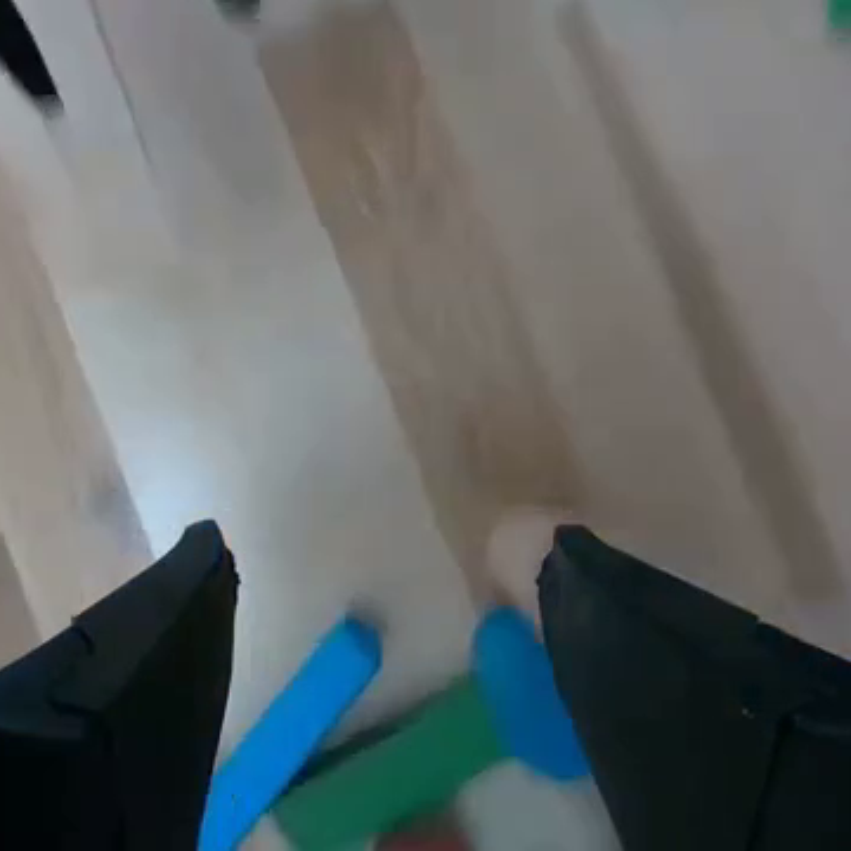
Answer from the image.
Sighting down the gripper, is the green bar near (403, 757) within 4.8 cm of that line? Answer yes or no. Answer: No
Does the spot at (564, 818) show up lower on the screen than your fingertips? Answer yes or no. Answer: Yes
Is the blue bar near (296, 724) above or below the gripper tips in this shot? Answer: Below
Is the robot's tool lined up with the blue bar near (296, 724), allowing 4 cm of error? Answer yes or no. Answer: No
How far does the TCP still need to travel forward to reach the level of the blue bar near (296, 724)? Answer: Around 7.5 cm
